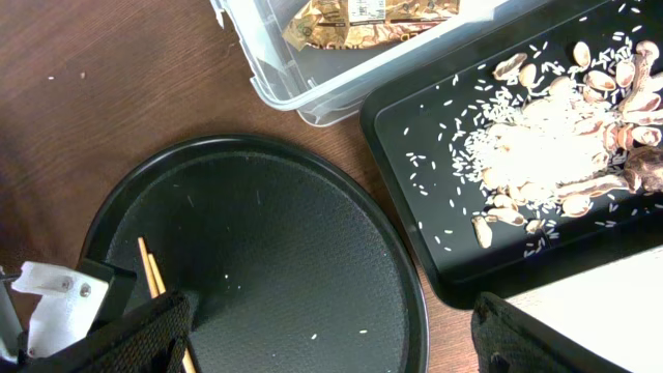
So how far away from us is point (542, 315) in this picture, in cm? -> roughly 28.1 centimeters
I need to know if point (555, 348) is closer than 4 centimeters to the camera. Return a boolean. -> false
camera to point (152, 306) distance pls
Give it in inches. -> roughly 3.1 inches
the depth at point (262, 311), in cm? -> roughly 32.9 centimeters
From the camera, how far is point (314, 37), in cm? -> roughly 29.7 centimeters
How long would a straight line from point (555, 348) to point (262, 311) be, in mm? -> roughly 302 millimeters
